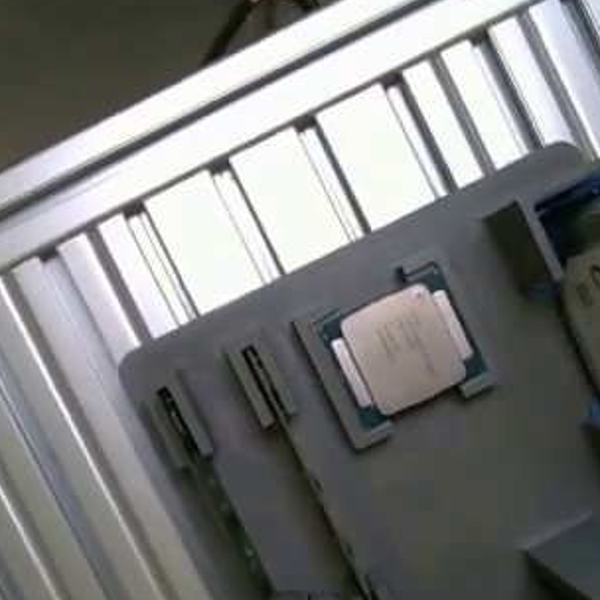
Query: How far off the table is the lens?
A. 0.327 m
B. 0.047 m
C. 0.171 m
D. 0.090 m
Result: A
